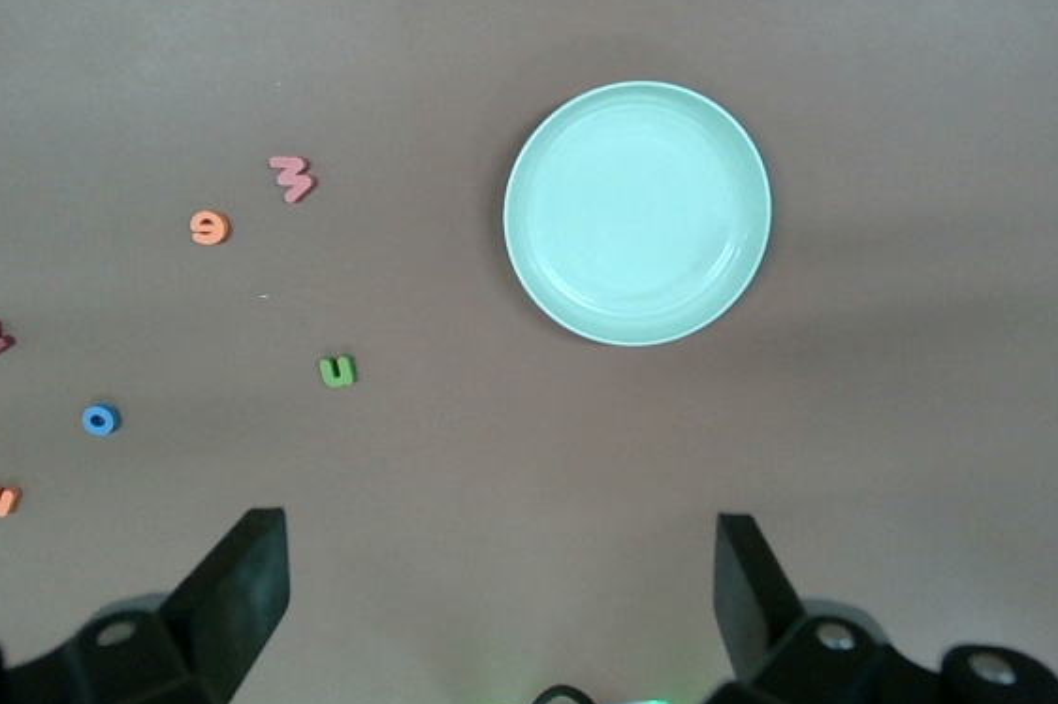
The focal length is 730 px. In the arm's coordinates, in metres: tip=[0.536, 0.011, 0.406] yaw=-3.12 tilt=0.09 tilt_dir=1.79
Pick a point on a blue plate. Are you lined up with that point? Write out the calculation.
Blue plate: at (637, 194)
Spot straight below the gripper: (527, 239)
Offset right in the image ≈ 0.084 m
Offset up in the image ≈ 0.031 m
Image right, in the arm's axes = (cos(yaw), sin(yaw)) = (cos(-3.12), sin(-3.12)) = (-1.000, -0.022)
Image up, in the arm's axes = (-sin(yaw), cos(yaw)) = (0.022, -1.000)
Move = offset right × image right + offset up × image up = 0.084 × (-1.000, -0.022) + 0.031 × (0.022, -1.000) = (-0.083, -0.033) m
Target = tip + move = (0.536, 0.011) + (-0.083, -0.033) = (0.453, -0.022) m
Distance to move = √((-0.083)² + (-0.033)²) = 0.089 m
Lined up (within 0.02 m)? 0.089 ≥ 0.02, so no
